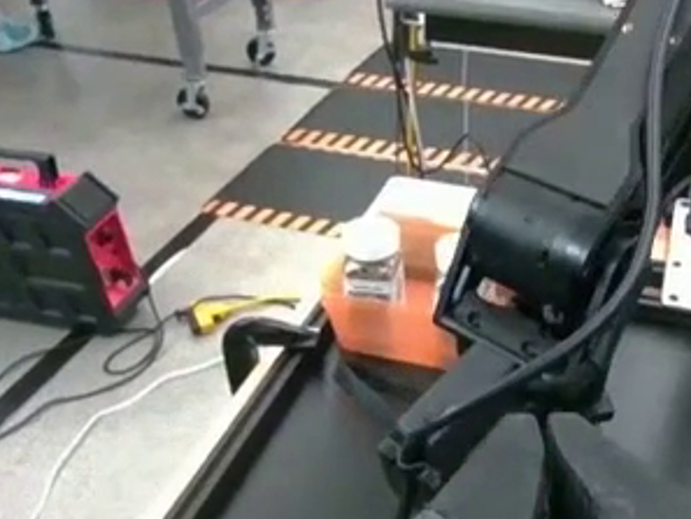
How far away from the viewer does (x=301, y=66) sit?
3606 mm

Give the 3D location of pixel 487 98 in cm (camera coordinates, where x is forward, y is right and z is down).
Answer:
(316.7, 60.5, -67.4)

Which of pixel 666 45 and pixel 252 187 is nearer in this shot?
pixel 666 45

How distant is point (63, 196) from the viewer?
74.88 inches

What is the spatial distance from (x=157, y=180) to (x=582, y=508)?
9.250 ft

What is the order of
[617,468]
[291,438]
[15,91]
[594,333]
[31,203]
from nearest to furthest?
[617,468] < [594,333] < [291,438] < [31,203] < [15,91]

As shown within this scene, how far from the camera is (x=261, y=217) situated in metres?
2.532

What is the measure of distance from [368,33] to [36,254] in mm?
2353

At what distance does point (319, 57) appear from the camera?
3669mm

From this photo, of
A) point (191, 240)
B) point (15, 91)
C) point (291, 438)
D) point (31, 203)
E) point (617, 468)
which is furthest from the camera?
point (15, 91)

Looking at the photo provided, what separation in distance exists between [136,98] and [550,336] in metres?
3.326

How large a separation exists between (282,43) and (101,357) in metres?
2.248

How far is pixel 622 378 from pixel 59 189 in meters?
1.622

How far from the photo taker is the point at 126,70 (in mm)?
3686

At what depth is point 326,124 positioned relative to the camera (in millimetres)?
3083

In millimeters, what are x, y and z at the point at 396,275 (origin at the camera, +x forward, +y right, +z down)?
(612, 43, 14)

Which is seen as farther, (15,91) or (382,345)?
(15,91)

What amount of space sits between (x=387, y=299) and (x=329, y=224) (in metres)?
1.867

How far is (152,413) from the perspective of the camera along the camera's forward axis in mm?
1843

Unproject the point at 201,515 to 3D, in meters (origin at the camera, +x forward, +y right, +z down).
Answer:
(0.533, -0.097, 0.177)

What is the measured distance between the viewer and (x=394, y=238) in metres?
0.614

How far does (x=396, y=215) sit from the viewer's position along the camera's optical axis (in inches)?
28.25

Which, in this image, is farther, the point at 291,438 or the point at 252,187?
the point at 252,187
